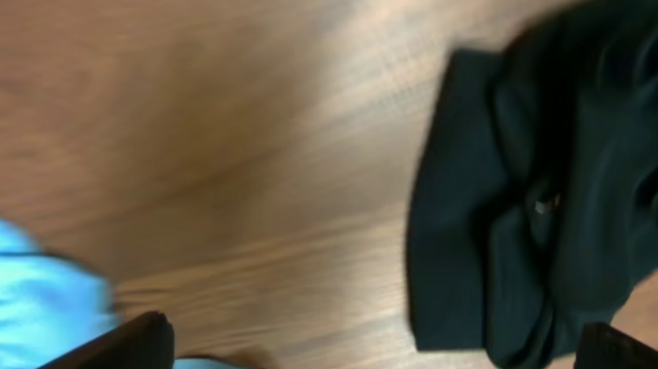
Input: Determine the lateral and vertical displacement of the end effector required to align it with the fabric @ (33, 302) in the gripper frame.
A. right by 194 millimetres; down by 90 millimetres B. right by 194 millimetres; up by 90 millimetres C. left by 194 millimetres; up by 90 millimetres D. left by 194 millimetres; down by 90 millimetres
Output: D
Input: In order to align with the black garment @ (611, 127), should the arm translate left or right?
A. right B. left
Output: A
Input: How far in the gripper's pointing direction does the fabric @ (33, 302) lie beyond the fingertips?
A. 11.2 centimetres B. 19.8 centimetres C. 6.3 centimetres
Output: A
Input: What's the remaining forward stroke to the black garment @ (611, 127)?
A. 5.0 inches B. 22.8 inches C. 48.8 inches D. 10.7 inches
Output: A
